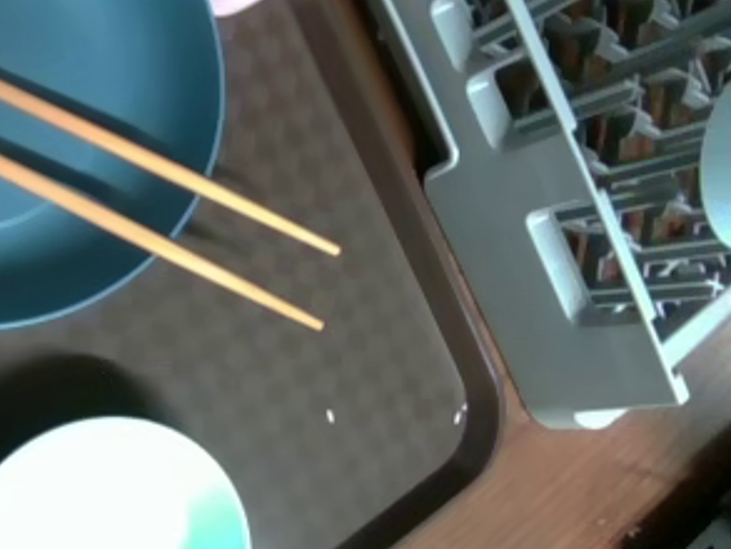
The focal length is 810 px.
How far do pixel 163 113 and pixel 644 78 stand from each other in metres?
0.325

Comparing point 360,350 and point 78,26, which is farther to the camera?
point 360,350

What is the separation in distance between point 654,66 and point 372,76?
0.198 metres

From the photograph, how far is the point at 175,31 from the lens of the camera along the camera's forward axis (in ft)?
1.137

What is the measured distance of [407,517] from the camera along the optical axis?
1.394 ft

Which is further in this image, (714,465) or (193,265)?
(714,465)

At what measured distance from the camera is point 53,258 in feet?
1.072

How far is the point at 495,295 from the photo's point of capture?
0.449m

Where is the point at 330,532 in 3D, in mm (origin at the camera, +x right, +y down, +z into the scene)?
(-18, 129, 400)

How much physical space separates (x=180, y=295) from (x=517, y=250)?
0.170 m

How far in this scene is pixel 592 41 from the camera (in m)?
0.498

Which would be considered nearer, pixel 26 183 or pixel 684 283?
pixel 26 183

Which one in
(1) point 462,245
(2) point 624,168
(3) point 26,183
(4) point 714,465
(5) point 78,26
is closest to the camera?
(3) point 26,183

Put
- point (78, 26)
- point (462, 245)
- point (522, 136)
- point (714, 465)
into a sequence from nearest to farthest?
point (78, 26), point (522, 136), point (462, 245), point (714, 465)

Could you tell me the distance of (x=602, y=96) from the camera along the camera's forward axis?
501 millimetres

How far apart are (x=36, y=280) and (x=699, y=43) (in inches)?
17.21

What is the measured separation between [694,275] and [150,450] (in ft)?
1.162

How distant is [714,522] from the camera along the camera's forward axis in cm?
51.4

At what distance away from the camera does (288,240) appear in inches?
15.82

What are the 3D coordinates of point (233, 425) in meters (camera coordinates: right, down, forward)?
(-0.063, 0.072, 0.378)

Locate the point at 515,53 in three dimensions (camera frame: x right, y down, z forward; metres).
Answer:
(0.063, -0.096, 0.373)

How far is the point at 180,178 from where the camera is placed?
0.319 metres

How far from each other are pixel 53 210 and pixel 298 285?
4.88 inches
